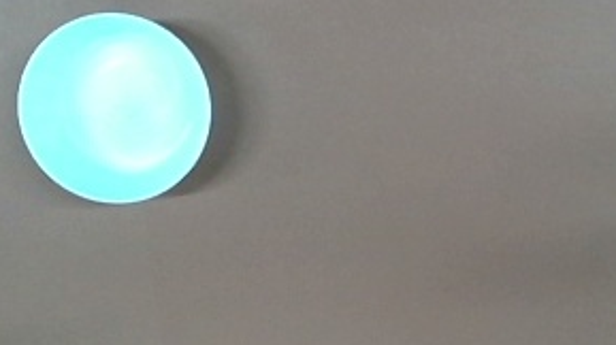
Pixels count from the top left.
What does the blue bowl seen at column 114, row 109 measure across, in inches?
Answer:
4.9
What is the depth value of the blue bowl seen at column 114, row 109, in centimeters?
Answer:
55.1
